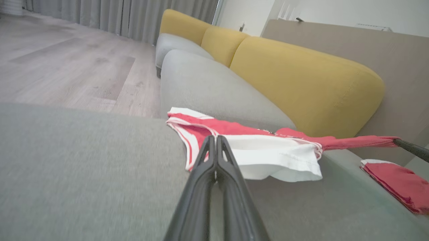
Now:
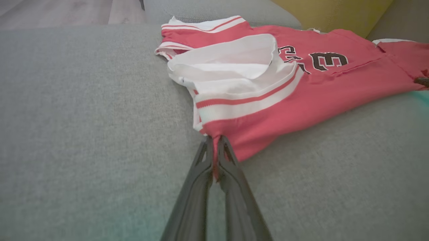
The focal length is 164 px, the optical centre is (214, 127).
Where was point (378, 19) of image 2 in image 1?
[355, 133]
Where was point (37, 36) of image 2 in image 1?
[78, 133]
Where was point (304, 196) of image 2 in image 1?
out of view
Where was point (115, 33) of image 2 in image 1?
[152, 142]
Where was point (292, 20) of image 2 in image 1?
[286, 125]
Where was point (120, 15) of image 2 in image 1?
[135, 79]
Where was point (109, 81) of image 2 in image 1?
[152, 220]
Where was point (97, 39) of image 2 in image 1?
[137, 150]
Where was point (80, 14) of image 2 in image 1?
[99, 70]
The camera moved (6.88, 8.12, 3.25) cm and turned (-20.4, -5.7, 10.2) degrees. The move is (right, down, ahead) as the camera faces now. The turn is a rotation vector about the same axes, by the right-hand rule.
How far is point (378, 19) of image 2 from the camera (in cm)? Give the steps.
In image 1: (355, 133)
Lens distortion: too large to triangulate
Depth by eye ~ 62.1 cm
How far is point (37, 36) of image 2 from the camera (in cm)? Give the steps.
In image 1: (78, 133)
Lens distortion: too large to triangulate
Depth by eye ~ 20.9 cm
